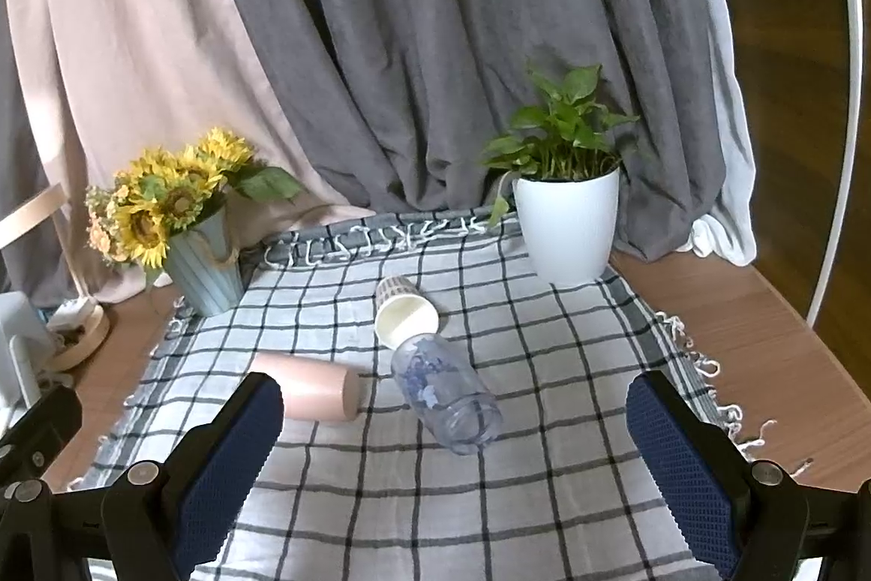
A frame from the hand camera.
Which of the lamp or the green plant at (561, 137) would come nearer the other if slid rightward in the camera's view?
the lamp
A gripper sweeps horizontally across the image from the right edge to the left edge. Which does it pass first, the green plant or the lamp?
the green plant
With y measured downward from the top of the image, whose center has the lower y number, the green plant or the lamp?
the green plant
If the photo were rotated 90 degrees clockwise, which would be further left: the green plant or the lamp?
the lamp
